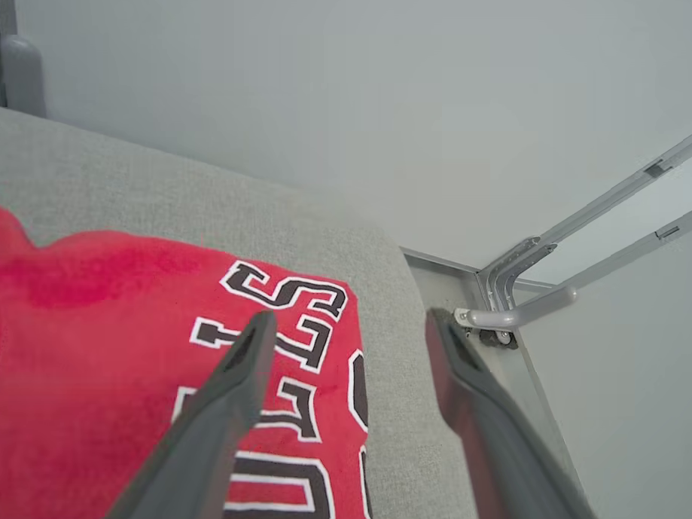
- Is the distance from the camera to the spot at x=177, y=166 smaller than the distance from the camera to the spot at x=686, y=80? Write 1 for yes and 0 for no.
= 1
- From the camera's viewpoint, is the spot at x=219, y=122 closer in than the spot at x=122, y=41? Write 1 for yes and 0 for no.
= 0
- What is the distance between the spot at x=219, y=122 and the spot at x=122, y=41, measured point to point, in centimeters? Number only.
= 14.3
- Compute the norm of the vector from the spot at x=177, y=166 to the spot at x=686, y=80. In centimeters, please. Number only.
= 74.5
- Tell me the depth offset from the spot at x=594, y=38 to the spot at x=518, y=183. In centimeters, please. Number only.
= 22.1
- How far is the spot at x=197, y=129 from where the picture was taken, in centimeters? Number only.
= 55.4
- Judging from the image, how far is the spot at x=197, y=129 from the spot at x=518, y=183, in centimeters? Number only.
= 57.8
